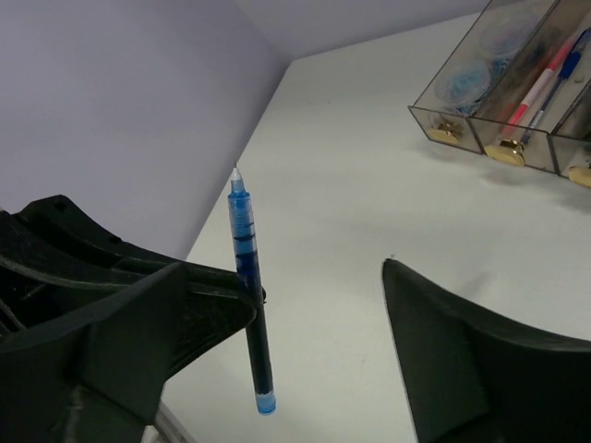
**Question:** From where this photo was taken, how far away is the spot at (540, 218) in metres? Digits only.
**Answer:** 0.341

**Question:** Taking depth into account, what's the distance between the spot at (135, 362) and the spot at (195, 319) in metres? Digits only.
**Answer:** 0.053

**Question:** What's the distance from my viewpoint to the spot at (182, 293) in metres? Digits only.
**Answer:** 0.144

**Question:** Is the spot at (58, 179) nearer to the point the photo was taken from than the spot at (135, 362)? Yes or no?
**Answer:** No.

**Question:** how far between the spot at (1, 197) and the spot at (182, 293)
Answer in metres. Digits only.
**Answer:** 0.533

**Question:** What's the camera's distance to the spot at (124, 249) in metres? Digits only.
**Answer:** 0.172

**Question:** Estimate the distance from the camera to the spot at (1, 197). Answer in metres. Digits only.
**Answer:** 0.515

